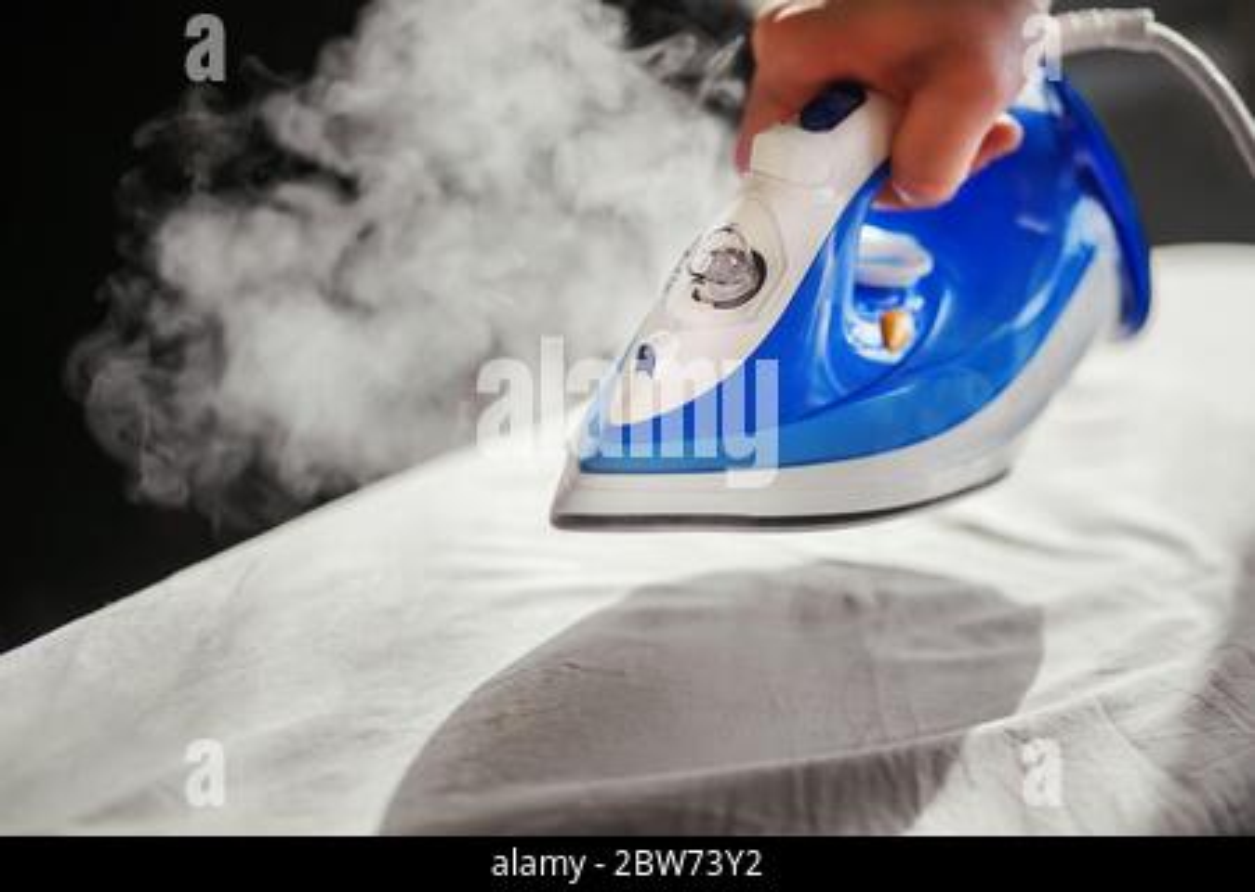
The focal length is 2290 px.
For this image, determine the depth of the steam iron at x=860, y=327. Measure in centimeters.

95.3 centimeters

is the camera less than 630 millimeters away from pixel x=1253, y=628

No

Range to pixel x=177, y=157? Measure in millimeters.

948 millimeters

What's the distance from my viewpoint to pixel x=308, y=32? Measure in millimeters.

976 millimeters

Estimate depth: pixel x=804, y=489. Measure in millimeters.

897 millimeters

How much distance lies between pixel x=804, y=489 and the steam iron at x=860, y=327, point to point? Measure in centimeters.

9.1 centimeters

